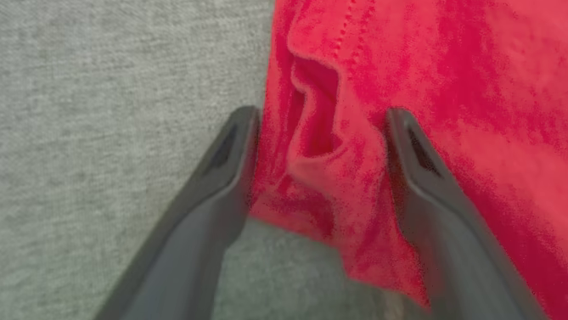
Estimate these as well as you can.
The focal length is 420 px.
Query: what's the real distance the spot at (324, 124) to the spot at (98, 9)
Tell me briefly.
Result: Straight line: 6.3 cm.
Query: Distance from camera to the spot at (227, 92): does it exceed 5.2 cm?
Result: Yes
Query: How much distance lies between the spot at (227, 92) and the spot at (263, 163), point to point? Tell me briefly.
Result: About 1.9 cm apart.
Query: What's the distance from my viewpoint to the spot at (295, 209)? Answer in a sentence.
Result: Its depth is about 9.5 cm.
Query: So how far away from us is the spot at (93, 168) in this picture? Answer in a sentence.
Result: The depth is 9.4 cm.
